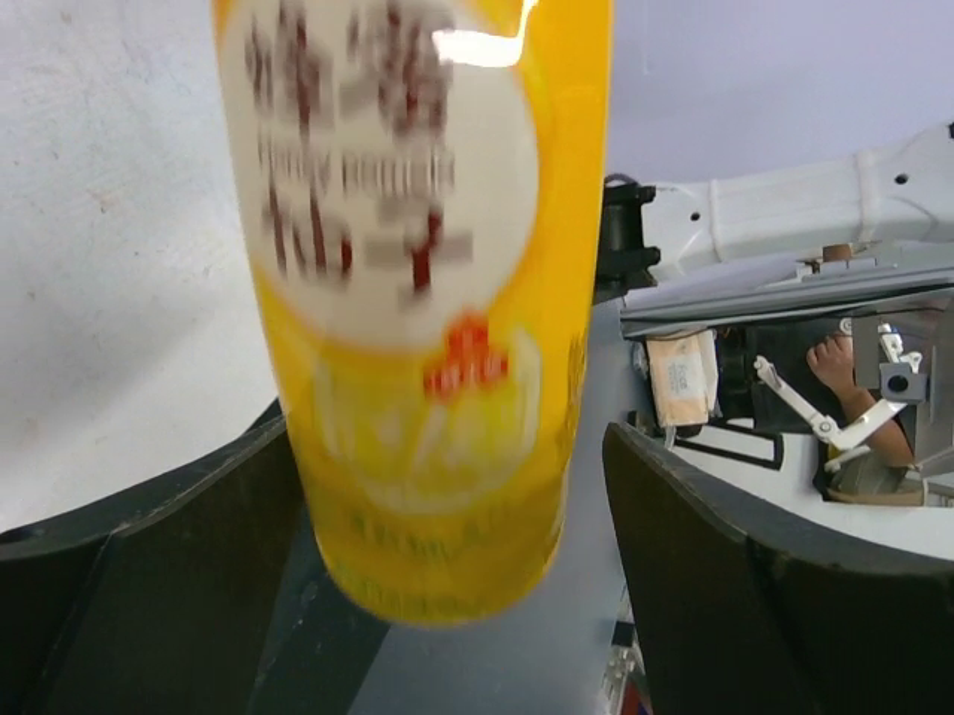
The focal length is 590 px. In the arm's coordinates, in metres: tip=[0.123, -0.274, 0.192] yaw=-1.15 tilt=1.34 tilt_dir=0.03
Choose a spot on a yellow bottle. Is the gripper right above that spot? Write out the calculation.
Yellow bottle: at (415, 137)
Going straight down, the gripper lands at: (102, 455)
Offset right in the image ~ -0.069 m, after correcting for the viewing angle (in raw pixels, the point is right of the landing spot)
Offset up in the image ~ 0.029 m
Image right, in the arm's axes = (cos(yaw), sin(yaw)) = (cos(-1.15), sin(-1.15)) = (0.408, -0.913)
Image up, in the arm's axes = (-sin(yaw), cos(yaw)) = (0.913, 0.408)
Move = offset right * image right + offset up * image up = -0.069 * (0.408, -0.913) + 0.029 * (0.913, 0.408) = (-0.002, 0.075) m
Target = tip + move = (0.123, -0.274) + (-0.002, 0.075) = (0.121, -0.199) m
Length of the move = sqrt((-0.002)**2 + 0.075**2) = 0.075 m
Lined up (within 0.02 m)? 0.075 >= 0.02, so no
